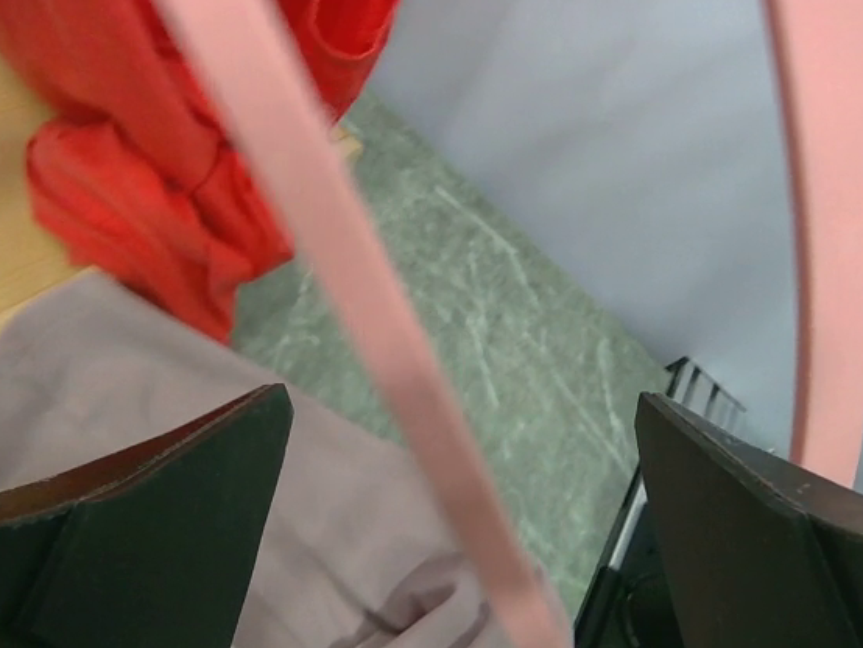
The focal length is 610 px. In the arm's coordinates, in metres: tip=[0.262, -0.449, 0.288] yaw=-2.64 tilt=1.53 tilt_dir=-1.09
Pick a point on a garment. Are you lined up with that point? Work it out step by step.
Garment: pixel (136, 175)
Going straight down, the gripper lands at: (225, 611)
Gap right in the picture ≈ -0.116 m
Gap up in the picture ≈ 0.177 m
Picture right, in the arm's axes = (cos(yaw), sin(yaw)) = (cos(-2.64), sin(-2.64)) = (-0.877, -0.481)
Picture up, in the arm's axes = (-sin(yaw), cos(yaw)) = (0.481, -0.877)
Move = gap right × picture right + gap up × picture up = -0.116 × (-0.877, -0.481) + 0.177 × (0.481, -0.877) = (0.187, -0.099) m
Target = tip + move = (0.262, -0.449) + (0.187, -0.099) = (0.449, -0.548) m
Distance to move = √(0.187² + (-0.099)²) = 0.212 m
Lined up (within 0.02 m)? 0.212 ≥ 0.02, so no
